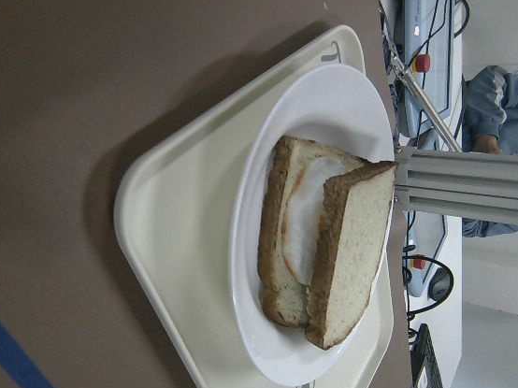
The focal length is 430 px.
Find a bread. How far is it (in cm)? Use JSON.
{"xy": [358, 200], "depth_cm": 30.0}
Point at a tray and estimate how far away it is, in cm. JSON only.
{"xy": [175, 198], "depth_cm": 23.9}
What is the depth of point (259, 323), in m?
0.319
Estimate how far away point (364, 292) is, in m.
0.368
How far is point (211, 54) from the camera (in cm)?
24.7
